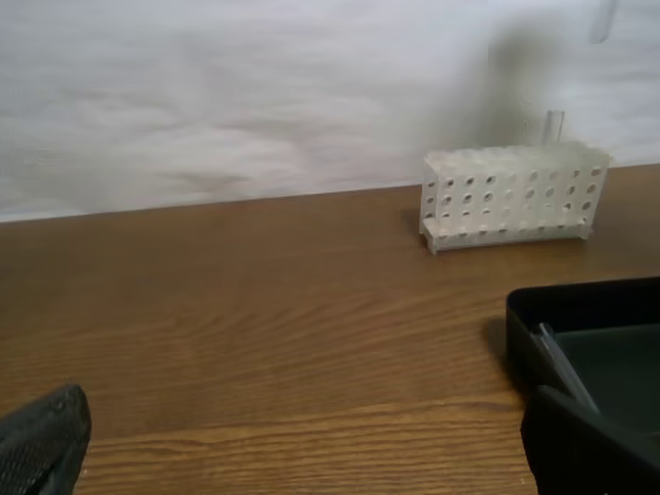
Question: Not the pixel distance, the real one: how far is the spot at pixel (634, 249) from the spot at pixel (517, 235)? (Unit: inches) Roughly is fine. Tell me briefly.
Answer: The distance from the spot at pixel (634, 249) to the spot at pixel (517, 235) is 5 inches.

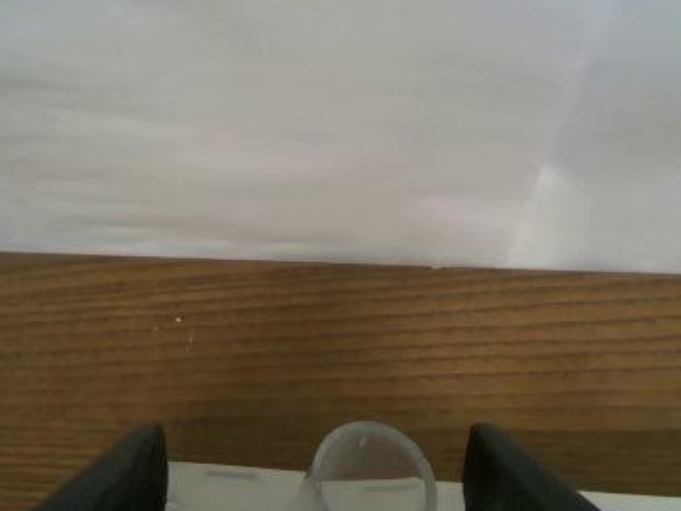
Question: Not the pixel distance, the real one: how far is the spot at pixel (578, 350) from the spot at pixel (339, 406)? (Unit: inches) Roughly is fine. Tell me briefly.
Answer: The distance from the spot at pixel (578, 350) to the spot at pixel (339, 406) is 4 inches.

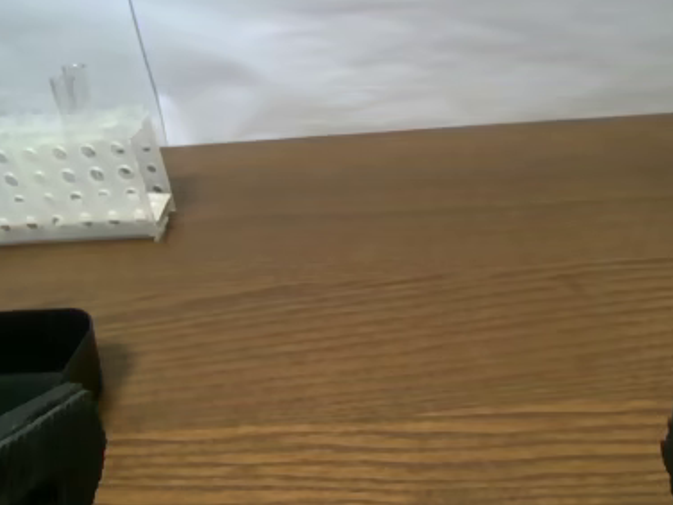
Question: Not the pixel distance, the real one: how far is the spot at pixel (181, 115) from the spot at pixel (468, 83)? (Unit: inches) Roughly is fine. Tell me briefly.
Answer: The distance from the spot at pixel (181, 115) to the spot at pixel (468, 83) is 12 inches.

